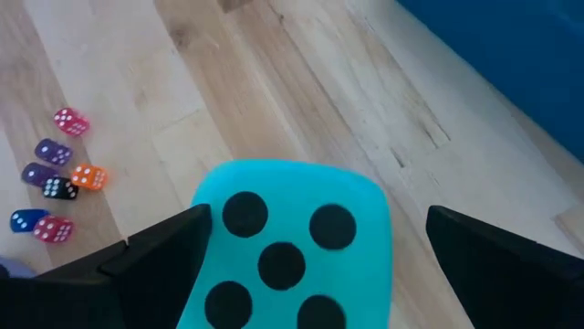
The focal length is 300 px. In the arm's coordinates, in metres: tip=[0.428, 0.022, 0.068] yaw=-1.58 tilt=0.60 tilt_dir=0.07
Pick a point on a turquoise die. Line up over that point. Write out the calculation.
Turquoise die: at (325, 270)
Going straight down, the gripper lands at: (320, 216)
Offset right in the picture ≈ 0.001 m
Offset up in the picture ≈ -0.019 m
Picture right, in the arm's axes = (cos(yaw), sin(yaw)) = (cos(-1.58), sin(-1.58)) = (-0.009, -1.000)
Picture up, in the arm's axes = (-sin(yaw), cos(yaw)) = (1.000, -0.009)
Move = offset right × picture right + offset up × picture up = 0.001 × (-0.009, -1.000) + (-0.019) × (1.000, -0.009) = (-0.019, -0.001) m
Goal = tip + move = (0.428, 0.022) + (-0.019, -0.001) = (0.409, 0.021) m
Length of the move = √((-0.019)² + (-0.001)²) = 0.019 m
Already lined up (within 0.02 m)? 0.019 < 0.02, so yes
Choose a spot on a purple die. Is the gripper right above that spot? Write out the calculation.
Purple die: at (53, 152)
Going straight down, the gripper lands at: (320, 216)
Offset right in the picture ≈ -0.170 m
Offset up in the picture ≈ 0.046 m
Picture right, in the arm's axes = (cos(yaw), sin(yaw)) = (cos(-1.58), sin(-1.58)) = (-0.009, -1.000)
Picture up, in the arm's axes = (-sin(yaw), cos(yaw)) = (1.000, -0.009)
Move = offset right × picture right + offset up × picture up = -0.170 × (-0.009, -1.000) + 0.046 × (1.000, -0.009) = (0.048, 0.170) m
Goal = tip + move = (0.428, 0.022) + (0.048, 0.170) = (0.476, 0.192) m
Length of the move = √(0.048² + 0.170²) = 0.177 m
Lined up (within 0.02 m)? 0.177 ≥ 0.02, so no
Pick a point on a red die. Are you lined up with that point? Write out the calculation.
Red die: at (71, 122)
Going straight down, the gripper lands at: (320, 216)
Offset right in the picture ≈ -0.162 m
Offset up in the picture ≈ 0.067 m
Picture right, in the arm's axes = (cos(yaw), sin(yaw)) = (cos(-1.58), sin(-1.58)) = (-0.009, -1.000)
Picture up, in the arm's axes = (-sin(yaw), cos(yaw)) = (1.000, -0.009)
Move = offset right × picture right + offset up × picture up = -0.162 × (-0.009, -1.000) + 0.067 × (1.000, -0.009) = (0.068, 0.161) m
Goal = tip + move = (0.428, 0.022) + (0.068, 0.161) = (0.496, 0.183) m
Length of the move = √(0.068² + 0.161²) = 0.175 m
Lined up (within 0.02 m)? 0.175 ≥ 0.02, so no
